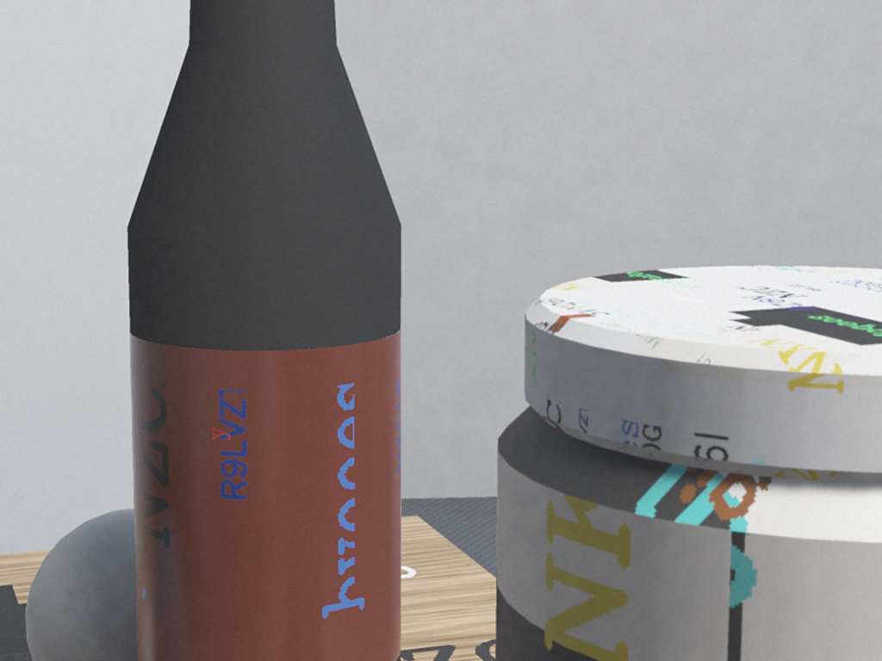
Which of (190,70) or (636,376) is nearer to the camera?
(636,376)

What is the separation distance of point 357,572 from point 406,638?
6.19 inches

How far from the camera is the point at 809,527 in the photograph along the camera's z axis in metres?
0.188

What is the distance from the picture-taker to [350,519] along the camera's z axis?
0.361m

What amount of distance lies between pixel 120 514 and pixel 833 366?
28.6cm

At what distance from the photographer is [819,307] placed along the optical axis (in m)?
0.222

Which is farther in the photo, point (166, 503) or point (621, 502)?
point (166, 503)

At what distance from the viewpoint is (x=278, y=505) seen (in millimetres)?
354

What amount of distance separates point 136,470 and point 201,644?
41mm

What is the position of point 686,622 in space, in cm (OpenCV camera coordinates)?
(2.8, 3.4, 19.5)

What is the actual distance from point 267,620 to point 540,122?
2.680m

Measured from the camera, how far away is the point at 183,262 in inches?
13.72

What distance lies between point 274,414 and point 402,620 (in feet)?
0.648

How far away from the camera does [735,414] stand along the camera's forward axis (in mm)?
192

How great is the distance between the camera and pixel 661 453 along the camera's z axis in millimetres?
198

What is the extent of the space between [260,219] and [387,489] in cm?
6.8

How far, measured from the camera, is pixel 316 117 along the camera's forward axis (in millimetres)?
353

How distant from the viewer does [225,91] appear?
0.351 m

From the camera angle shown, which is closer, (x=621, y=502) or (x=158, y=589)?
(x=621, y=502)

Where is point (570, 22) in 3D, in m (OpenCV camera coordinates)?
(0.227, -0.540, 2.971)

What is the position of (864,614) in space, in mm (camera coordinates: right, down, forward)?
(47, 32, 188)
